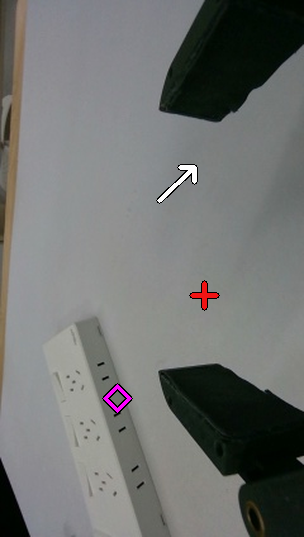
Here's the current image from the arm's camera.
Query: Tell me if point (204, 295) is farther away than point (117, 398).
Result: no
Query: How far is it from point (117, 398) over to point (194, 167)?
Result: approx. 19.5 cm
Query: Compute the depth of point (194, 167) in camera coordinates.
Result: approx. 16.5 cm
